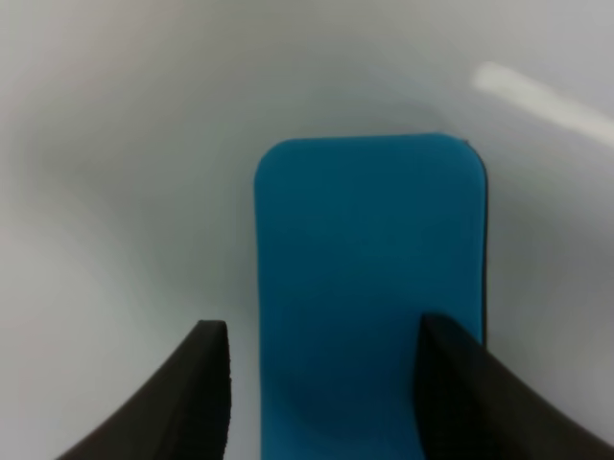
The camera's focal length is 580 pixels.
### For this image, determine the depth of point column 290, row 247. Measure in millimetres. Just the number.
133

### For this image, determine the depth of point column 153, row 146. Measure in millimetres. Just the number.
153

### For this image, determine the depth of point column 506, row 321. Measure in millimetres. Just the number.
135

